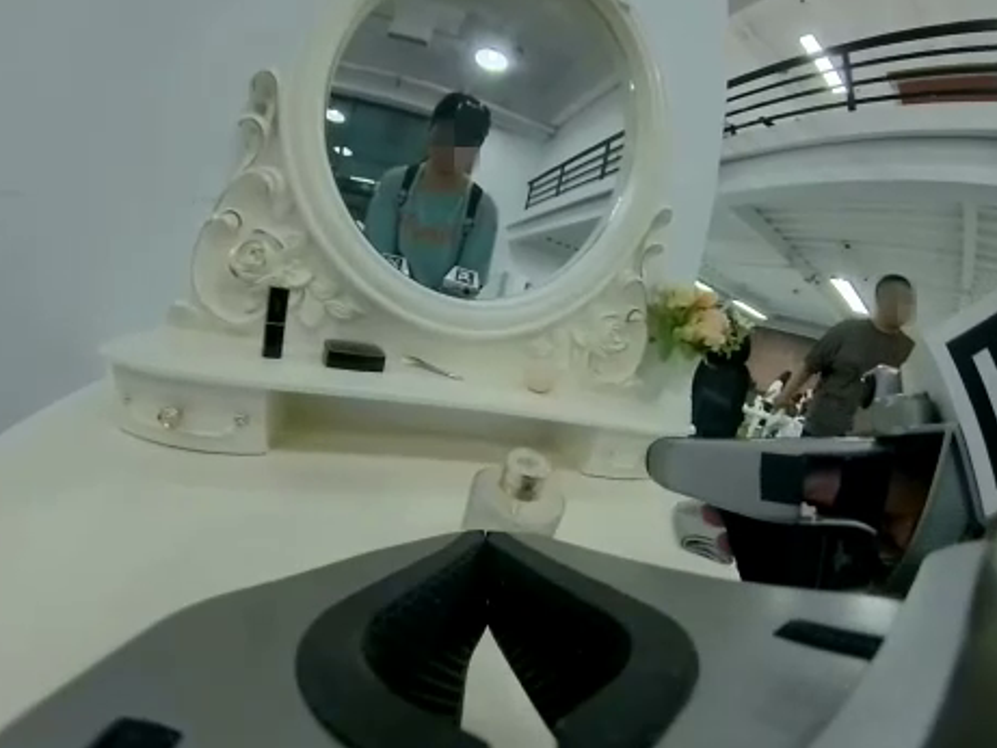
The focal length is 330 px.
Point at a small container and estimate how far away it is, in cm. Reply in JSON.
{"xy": [517, 496], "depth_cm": 20.7}
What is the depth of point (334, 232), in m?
0.337
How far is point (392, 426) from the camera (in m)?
0.419
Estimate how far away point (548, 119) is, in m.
0.419
